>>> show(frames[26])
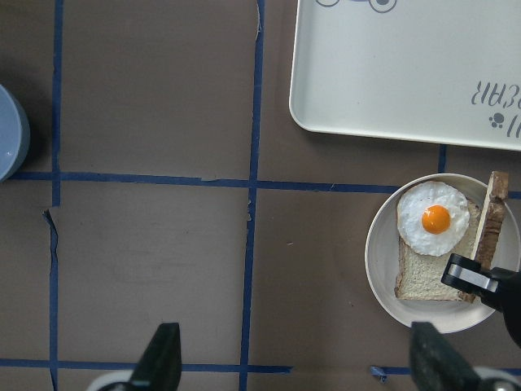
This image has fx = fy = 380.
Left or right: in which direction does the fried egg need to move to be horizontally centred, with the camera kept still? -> left
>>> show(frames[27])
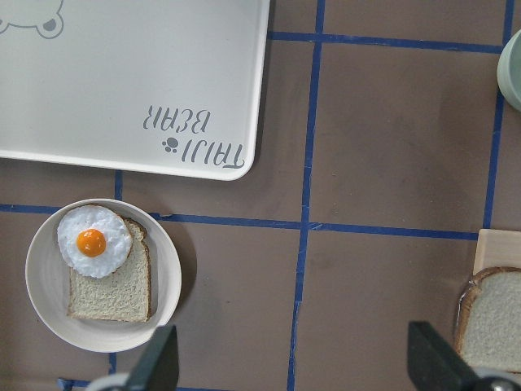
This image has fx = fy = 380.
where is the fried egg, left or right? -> left
